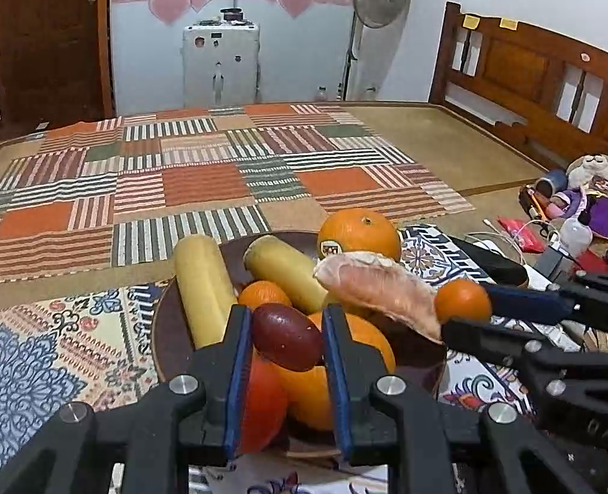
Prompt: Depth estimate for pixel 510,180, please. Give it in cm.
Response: about 100.6 cm

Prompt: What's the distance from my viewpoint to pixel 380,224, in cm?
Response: about 26.5 cm

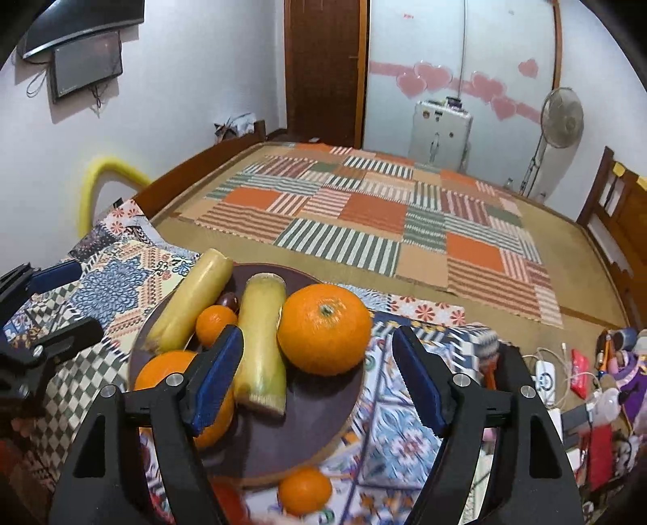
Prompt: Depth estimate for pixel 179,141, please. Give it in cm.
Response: about 132.0 cm

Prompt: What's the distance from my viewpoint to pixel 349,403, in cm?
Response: about 14.8 cm

